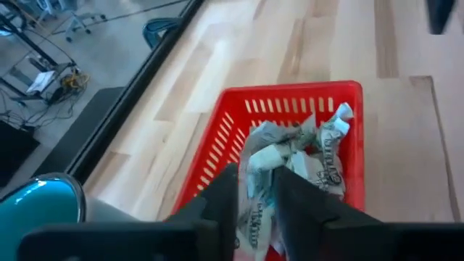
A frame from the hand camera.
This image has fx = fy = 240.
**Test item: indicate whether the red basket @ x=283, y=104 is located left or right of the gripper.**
right

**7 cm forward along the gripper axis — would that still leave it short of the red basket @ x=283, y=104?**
Yes

